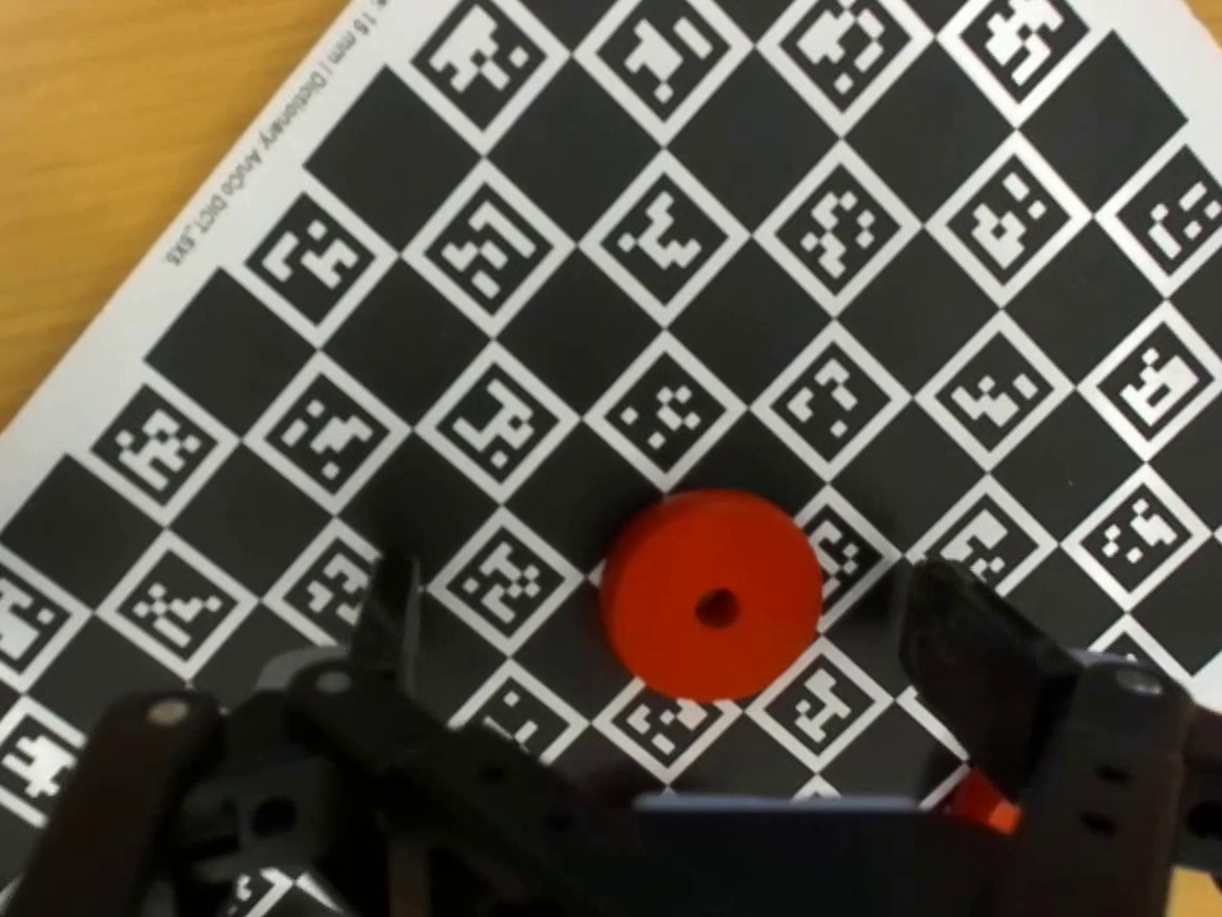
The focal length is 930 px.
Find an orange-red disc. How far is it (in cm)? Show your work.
Position in the image: (709, 590)
Opposite edges: (601, 596), (821, 596)
Apparent span = 821 - 601 = 220 px
Real span ≈ 3.7 cm
Distance = focal length * real span / apparent span = 930 * 3.7 / 220 = 15.6 cm
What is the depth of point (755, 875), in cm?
8.6
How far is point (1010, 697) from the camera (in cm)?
13.0
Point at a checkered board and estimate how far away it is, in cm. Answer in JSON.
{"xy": [839, 256], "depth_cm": 15.2}
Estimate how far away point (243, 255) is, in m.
0.147
